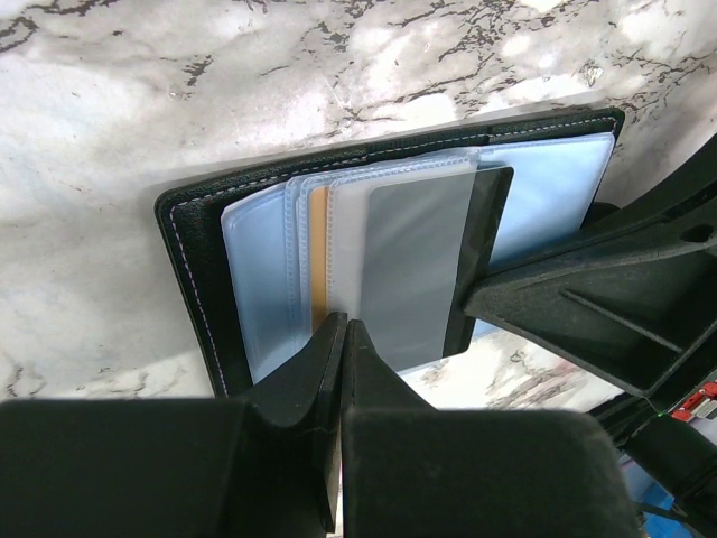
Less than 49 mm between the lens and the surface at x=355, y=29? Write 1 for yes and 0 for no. 0
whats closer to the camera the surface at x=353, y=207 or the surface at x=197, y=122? surface at x=197, y=122
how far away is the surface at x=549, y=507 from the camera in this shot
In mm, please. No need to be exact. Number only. 28
